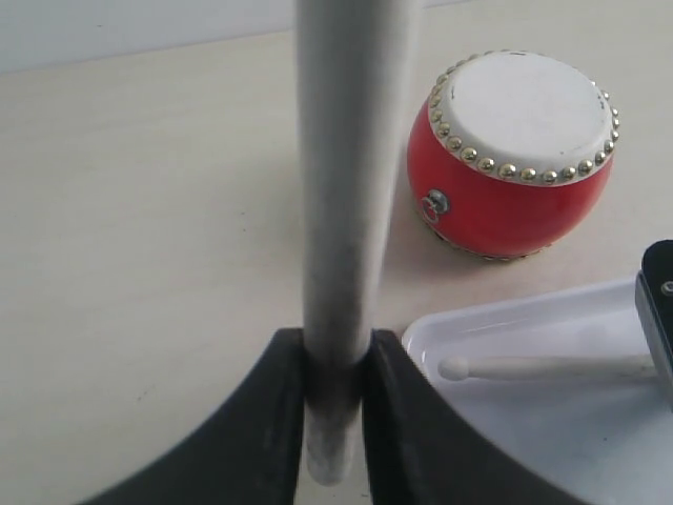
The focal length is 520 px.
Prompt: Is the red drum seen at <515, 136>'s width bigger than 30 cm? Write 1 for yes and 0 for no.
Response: 0

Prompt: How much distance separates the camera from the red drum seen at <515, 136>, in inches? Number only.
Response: 13

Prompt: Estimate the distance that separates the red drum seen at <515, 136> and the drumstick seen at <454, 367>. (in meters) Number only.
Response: 0.16

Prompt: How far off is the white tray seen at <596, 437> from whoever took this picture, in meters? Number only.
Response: 0.33

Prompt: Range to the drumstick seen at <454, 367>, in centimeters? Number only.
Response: 35

